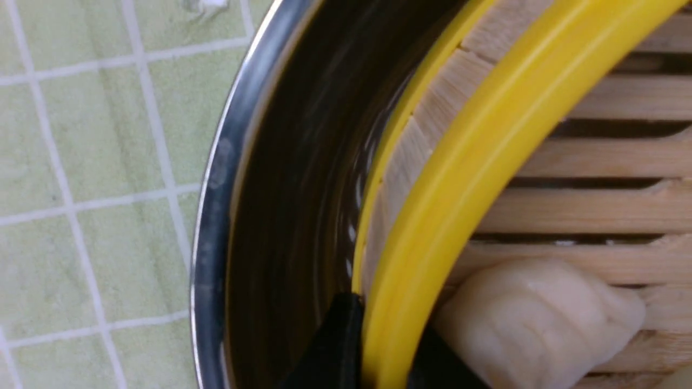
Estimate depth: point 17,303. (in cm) 18.5 centimeters
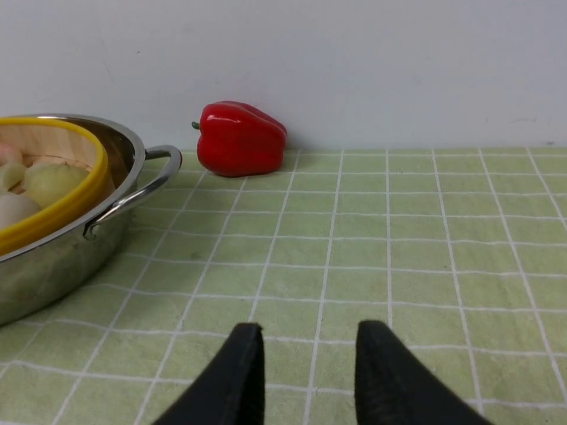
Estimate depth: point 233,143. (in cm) 45.7 centimeters
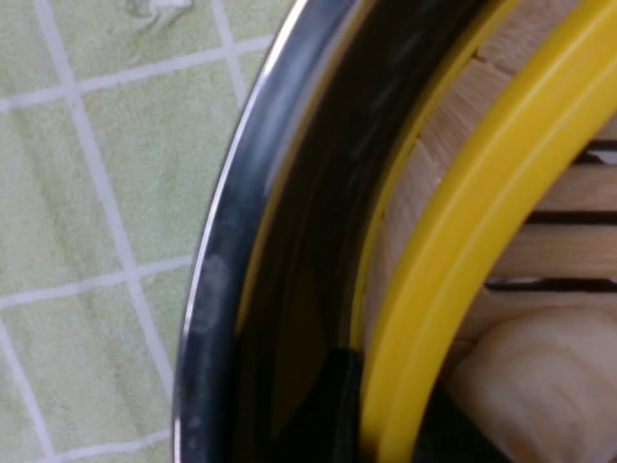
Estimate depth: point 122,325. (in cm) 16.9 centimeters
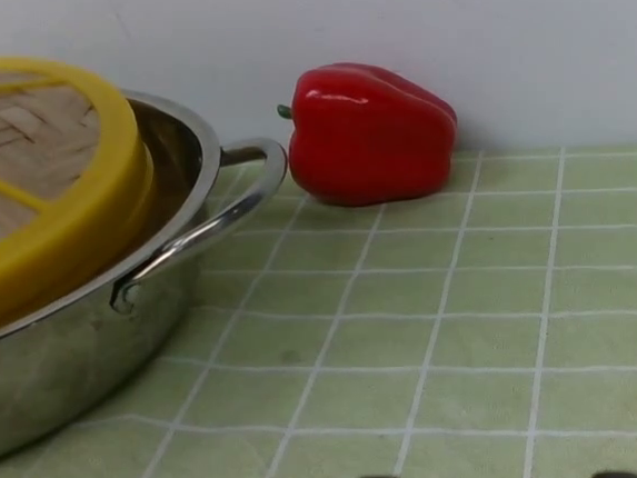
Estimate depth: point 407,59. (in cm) 50.5 centimeters
